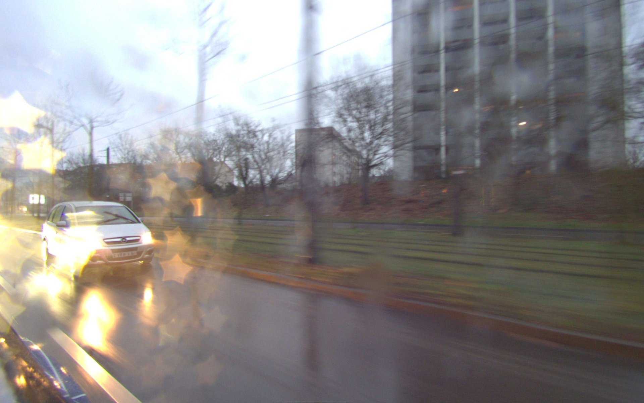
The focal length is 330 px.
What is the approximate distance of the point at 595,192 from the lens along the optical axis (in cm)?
2118

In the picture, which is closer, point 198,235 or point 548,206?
point 198,235

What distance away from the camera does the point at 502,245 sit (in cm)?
1070

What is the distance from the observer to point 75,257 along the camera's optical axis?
7826mm

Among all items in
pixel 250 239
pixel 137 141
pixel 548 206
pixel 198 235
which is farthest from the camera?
pixel 137 141

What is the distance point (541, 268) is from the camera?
6724mm

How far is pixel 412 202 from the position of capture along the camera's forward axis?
28.0 metres

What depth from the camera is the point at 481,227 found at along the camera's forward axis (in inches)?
821

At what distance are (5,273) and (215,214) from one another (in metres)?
35.3

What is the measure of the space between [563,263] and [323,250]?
19.1ft

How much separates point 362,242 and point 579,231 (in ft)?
44.4

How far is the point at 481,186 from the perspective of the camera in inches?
1043

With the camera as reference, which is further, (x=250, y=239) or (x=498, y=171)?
(x=498, y=171)

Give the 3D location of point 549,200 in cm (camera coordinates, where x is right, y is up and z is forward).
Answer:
(1517, -4, 2186)

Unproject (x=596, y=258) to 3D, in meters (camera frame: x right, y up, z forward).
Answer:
(6.67, -1.35, 7.99)

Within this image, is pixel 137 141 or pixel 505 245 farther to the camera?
pixel 137 141

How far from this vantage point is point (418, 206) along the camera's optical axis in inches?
1065

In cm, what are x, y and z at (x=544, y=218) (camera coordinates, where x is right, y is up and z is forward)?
(1397, -109, 2060)

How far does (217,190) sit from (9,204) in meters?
23.8

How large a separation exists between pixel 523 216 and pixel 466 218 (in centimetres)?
343

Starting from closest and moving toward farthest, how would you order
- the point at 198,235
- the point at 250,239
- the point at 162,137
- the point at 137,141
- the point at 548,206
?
the point at 250,239, the point at 198,235, the point at 548,206, the point at 162,137, the point at 137,141

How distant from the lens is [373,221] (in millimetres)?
26867

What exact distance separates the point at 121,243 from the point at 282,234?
321 inches
